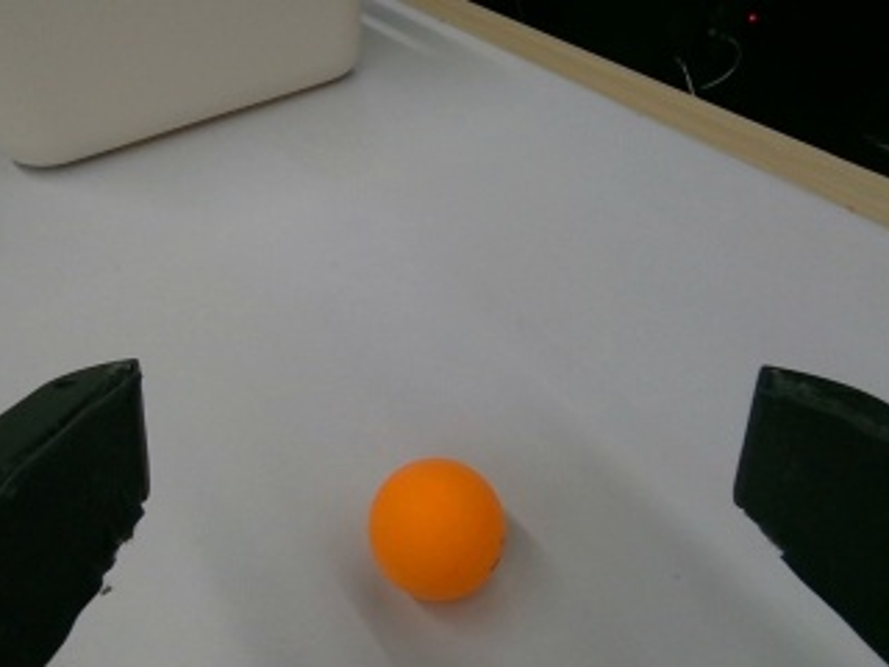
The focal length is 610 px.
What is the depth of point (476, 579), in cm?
16.5
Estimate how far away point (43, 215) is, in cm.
32.0
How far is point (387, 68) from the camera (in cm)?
43.5
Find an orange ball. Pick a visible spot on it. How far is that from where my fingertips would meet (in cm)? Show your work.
Where the fingertips would meet: pixel (427, 368), depth ≈ 11.2 cm
Orange ball: pixel (434, 518), depth ≈ 16.1 cm
Ahead = object depth - fingertip depth = 16.1 - 11.2 = 4.9 cm
Right of the fingertips ≈ 0.6 cm
Down from the fingertips ≈ 4.3 cm
Total distance = √(ahead² + right² + down²) = √(4.9² + 0.6² + 4.3²) = 6.5 cm
